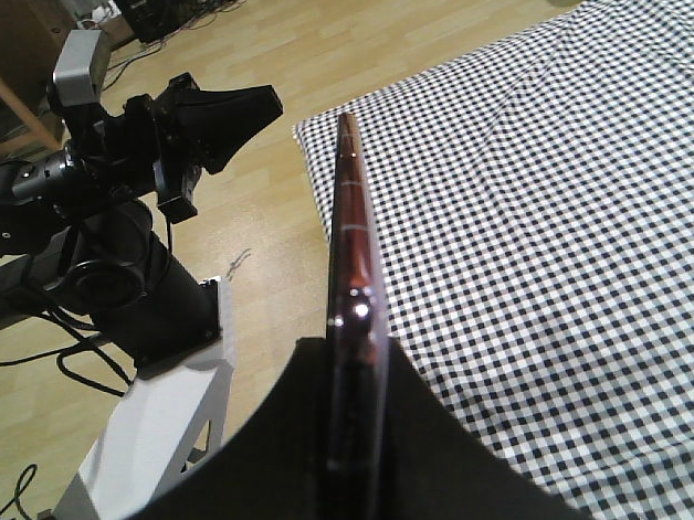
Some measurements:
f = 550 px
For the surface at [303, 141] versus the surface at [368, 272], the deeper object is the surface at [303, 141].
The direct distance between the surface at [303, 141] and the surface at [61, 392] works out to 1.11 m.
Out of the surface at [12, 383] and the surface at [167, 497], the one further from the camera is the surface at [12, 383].
